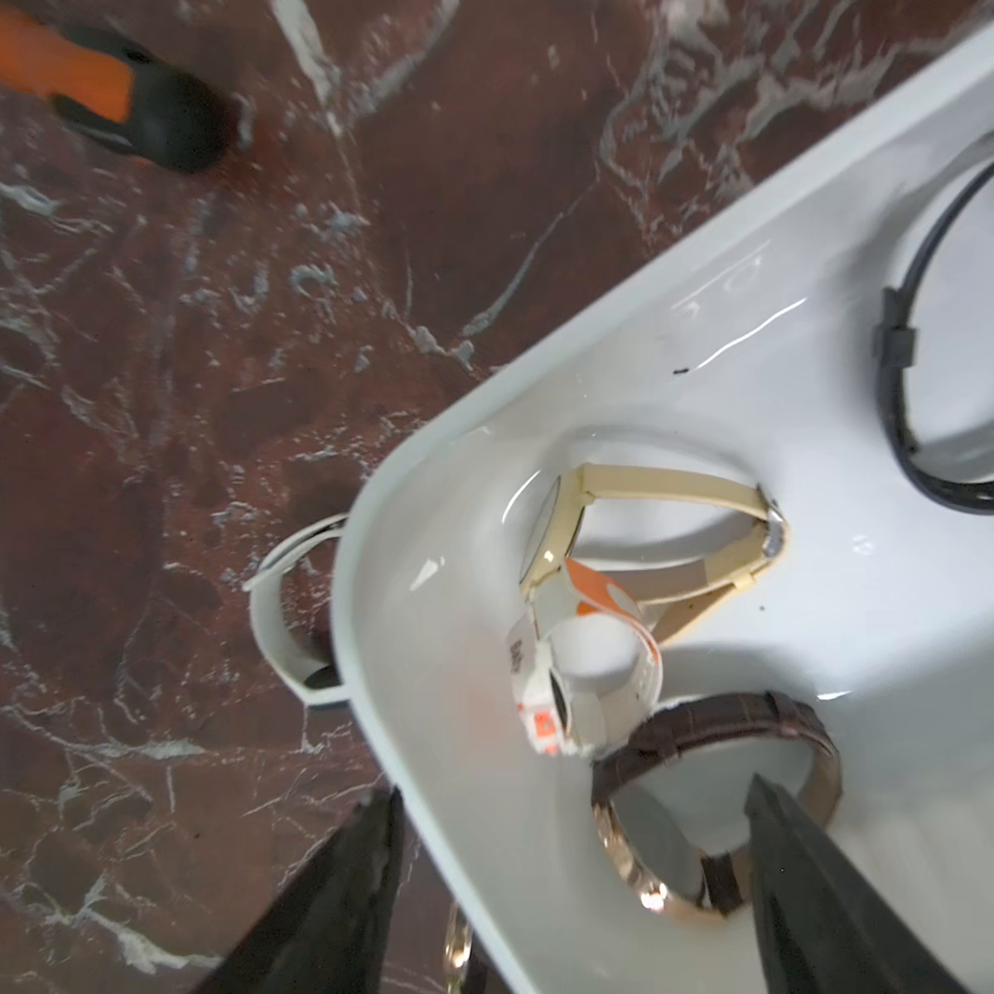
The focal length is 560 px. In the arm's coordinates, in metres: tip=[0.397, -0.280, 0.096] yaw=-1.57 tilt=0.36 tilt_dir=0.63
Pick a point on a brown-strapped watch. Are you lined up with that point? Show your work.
Brown-strapped watch: pixel (699, 888)
Spot straight below the gripper: (633, 610)
Error right in the image: about 0.024 m
Error up in the image: about -0.071 m
Image right, in the arm's axes = (cos(yaw), sin(yaw)) = (cos(-1.57), sin(-1.57)) = (0.001, -1.000)
Image up, in the arm's axes = (-sin(yaw), cos(yaw)) = (1.000, 0.001)
Move = error right * image right + error up * image up = 0.024 * (0.001, -1.000) + (-0.071) * (1.000, 0.001) = (-0.071, -0.024) m
Goal = tip + move = (0.397, -0.280) + (-0.071, -0.024) = (0.326, -0.304) m
Distance to move = sqrt((-0.071)^2 + (-0.024)^2) = 0.075 m
Lined up (within 0.02 m)? 0.075 >= 0.02, so no
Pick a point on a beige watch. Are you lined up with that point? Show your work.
Beige watch: pixel (687, 588)
Spot straight below the gripper: (633, 610)
Error right in the image: about 0.018 m
Error up in the image: about 0.013 m
Image right, in the arm's axes = (cos(yaw), sin(yaw)) = (cos(-1.57), sin(-1.57)) = (0.001, -1.000)
Image up, in the arm's axes = (-sin(yaw), cos(yaw)) = (1.000, 0.001)
Move = error right * image right + error up * image up = 0.018 * (0.001, -1.000) + 0.013 * (1.000, 0.001) = (0.013, -0.018) m
Goal = tip + move = (0.397, -0.280) + (0.013, -0.018) = (0.410, -0.298) m
Distance to move = sqrt(0.013^2 + (-0.018)^2) = 0.022 m
Lined up (within 0.02 m)? 0.022 >= 0.02, so no
